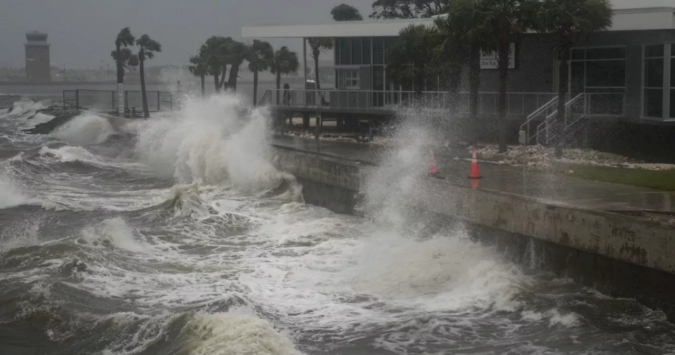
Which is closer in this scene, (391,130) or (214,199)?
(214,199)

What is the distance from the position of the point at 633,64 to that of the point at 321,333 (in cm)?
1597

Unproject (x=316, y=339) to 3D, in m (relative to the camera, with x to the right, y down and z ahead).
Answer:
(-0.28, 2.11, 10.66)

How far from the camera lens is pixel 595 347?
10.3m

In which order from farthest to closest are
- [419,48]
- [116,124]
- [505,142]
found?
[116,124]
[419,48]
[505,142]

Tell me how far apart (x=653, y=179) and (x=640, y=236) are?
5.80 m

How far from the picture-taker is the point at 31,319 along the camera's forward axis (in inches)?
452

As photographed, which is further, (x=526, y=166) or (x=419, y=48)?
(x=419, y=48)

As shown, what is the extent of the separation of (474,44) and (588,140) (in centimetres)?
418

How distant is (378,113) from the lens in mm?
29562

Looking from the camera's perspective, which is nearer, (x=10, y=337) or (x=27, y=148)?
(x=10, y=337)

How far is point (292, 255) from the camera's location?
15.8 m

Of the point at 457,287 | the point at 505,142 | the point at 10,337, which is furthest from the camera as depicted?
the point at 505,142

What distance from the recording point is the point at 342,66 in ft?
115

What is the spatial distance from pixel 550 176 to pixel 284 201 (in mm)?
8236

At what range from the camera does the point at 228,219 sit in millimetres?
20047

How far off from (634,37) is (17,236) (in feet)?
55.7

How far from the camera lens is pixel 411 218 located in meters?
17.7

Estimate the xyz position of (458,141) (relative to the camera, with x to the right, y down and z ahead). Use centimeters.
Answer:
(373, -110, 2527)

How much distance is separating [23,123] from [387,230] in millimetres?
55142

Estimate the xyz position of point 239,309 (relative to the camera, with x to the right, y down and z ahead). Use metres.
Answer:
(-1.38, 1.84, 11.50)

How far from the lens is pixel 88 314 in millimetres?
11609

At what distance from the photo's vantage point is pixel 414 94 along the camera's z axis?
29.5 m
